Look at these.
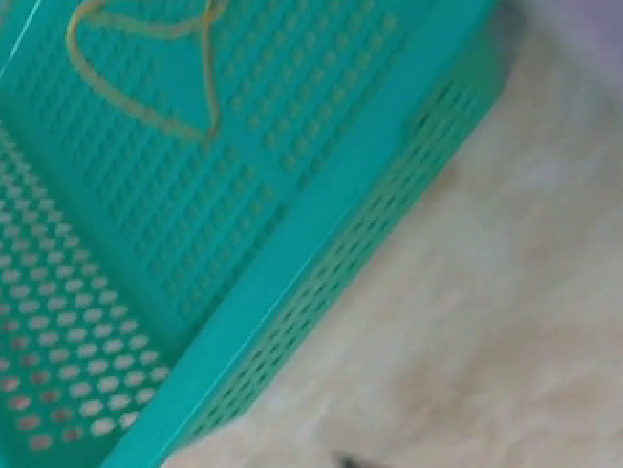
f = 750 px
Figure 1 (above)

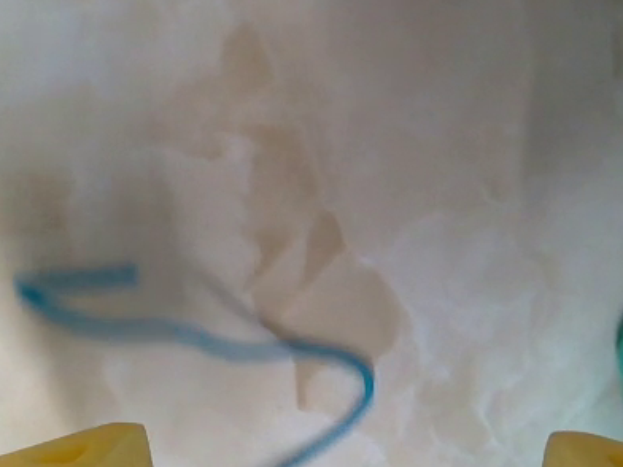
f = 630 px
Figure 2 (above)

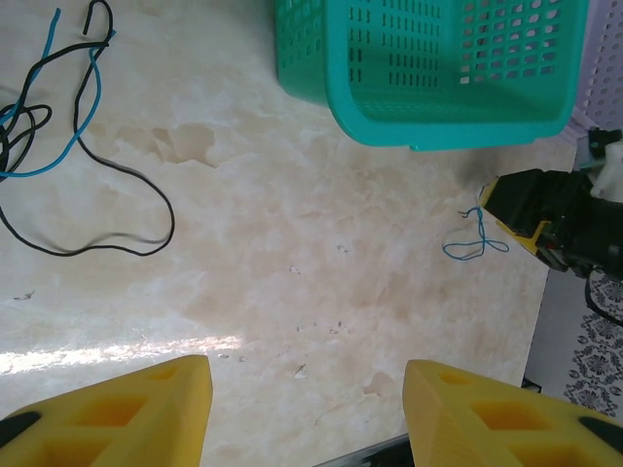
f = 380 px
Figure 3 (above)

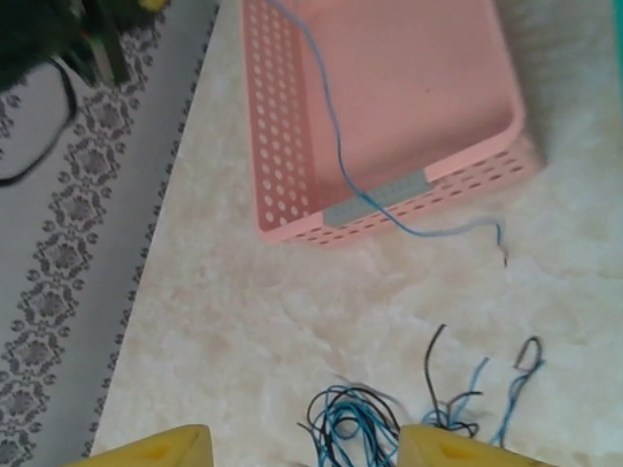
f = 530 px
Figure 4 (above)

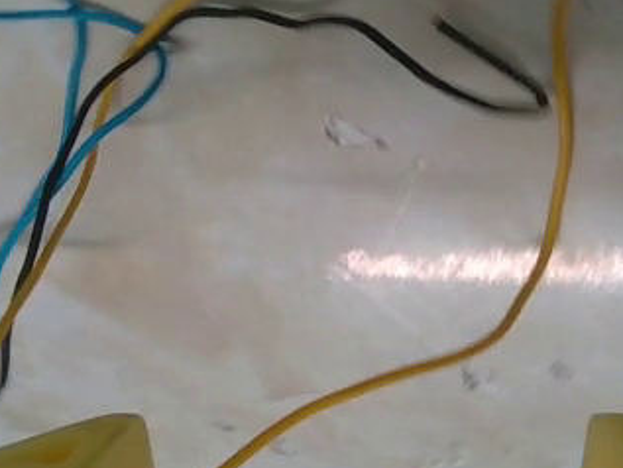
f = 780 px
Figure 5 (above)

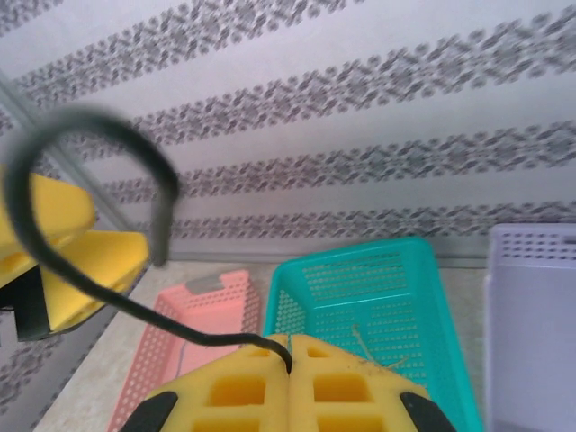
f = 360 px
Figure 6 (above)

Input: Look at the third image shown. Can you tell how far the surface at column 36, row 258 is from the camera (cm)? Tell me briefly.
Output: The camera is 21.1 centimeters from the surface at column 36, row 258.
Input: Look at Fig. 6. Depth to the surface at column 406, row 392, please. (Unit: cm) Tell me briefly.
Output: 6.4 centimeters from the camera.
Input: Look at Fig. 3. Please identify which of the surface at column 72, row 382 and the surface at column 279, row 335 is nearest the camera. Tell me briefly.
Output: The surface at column 72, row 382 is the nearer one.
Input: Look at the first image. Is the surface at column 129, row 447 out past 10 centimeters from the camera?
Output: yep
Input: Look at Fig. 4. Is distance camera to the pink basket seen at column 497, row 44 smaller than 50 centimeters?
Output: yep
